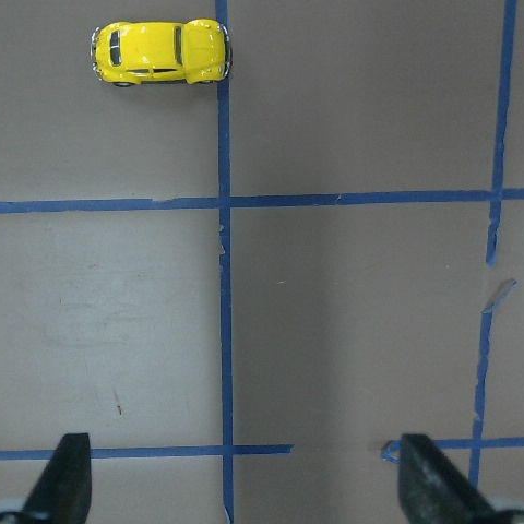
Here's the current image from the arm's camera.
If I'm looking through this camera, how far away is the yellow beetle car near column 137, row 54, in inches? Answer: Close to 15.7 in.
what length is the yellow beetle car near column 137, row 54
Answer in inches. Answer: I'd guess 4.5 in.
